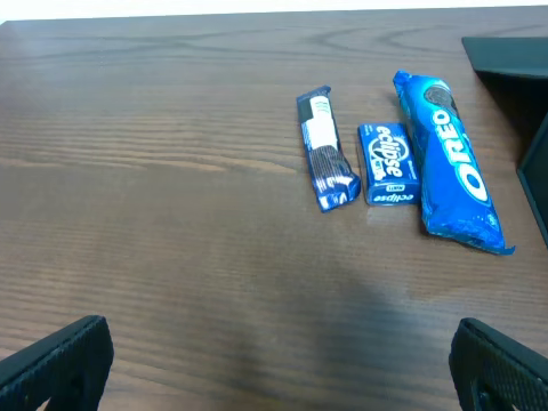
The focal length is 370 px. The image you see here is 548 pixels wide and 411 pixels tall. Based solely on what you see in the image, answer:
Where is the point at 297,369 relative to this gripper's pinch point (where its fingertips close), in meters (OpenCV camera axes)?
(0.013, 0.059, 0.115)

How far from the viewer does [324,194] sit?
0.277 metres

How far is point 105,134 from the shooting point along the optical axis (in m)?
0.376

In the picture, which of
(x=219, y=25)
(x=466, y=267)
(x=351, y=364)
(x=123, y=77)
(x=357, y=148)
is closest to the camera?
(x=351, y=364)

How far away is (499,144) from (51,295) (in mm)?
375

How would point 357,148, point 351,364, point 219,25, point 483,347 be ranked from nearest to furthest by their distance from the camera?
1. point 483,347
2. point 351,364
3. point 357,148
4. point 219,25

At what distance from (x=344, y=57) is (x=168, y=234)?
0.305m

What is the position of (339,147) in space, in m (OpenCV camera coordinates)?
(0.053, -0.046, 0.297)

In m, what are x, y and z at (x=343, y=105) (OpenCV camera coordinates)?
(0.070, -0.102, 0.377)

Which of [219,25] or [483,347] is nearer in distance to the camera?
[483,347]

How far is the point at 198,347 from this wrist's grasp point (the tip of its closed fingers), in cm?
14.5

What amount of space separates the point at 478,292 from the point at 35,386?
0.239 meters

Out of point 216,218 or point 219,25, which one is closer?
point 216,218

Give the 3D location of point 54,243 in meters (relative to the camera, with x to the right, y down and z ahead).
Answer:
(-0.169, 0.030, 0.286)

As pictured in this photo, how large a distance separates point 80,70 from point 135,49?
7.6 cm

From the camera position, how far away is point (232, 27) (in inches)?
20.74

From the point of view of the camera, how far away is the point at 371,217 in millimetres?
278

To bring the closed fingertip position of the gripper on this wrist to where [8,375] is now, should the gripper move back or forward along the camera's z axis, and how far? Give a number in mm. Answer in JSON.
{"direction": "back", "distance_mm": 32}

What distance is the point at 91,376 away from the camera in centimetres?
8.8

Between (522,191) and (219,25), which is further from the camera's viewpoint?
(219,25)

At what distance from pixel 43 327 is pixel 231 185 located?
165mm

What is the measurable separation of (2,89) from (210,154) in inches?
12.53

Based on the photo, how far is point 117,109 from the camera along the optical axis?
40.6 cm

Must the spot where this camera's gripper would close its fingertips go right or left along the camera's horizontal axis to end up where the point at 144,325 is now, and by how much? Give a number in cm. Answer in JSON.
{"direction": "left", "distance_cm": 8.2}

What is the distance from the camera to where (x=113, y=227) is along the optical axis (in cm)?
29.2

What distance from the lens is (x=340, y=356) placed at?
21.2cm

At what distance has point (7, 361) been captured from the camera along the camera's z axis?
0.068 m
